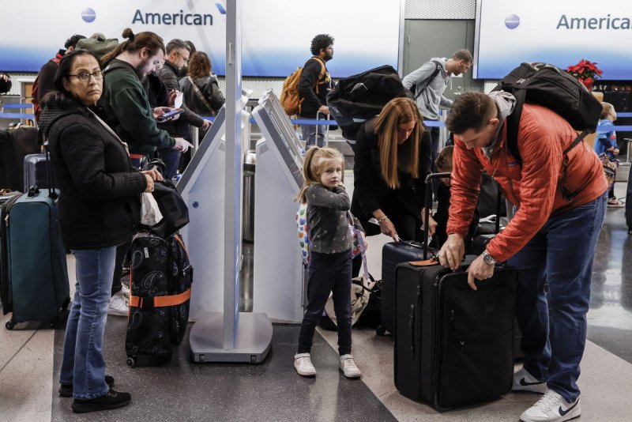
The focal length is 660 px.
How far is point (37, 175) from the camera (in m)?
5.258
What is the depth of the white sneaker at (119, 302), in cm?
377.0
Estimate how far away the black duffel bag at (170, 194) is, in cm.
284.4
